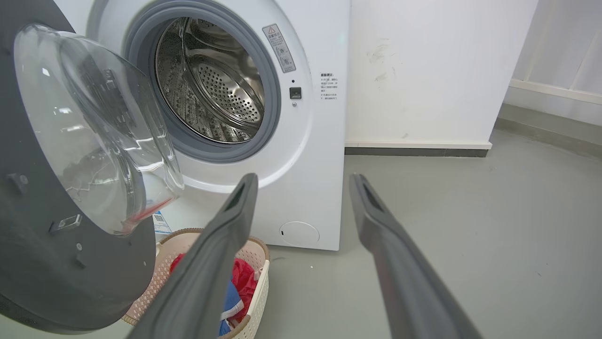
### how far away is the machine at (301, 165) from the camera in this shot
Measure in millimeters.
Approx. 511 mm.

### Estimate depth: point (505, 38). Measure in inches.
Approx. 31.4 in.

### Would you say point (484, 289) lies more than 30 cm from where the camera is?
Yes.

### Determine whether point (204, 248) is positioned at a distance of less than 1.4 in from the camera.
No.

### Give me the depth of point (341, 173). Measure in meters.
Approx. 0.510 m.

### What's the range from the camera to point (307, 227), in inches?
Approx. 24.6 in.

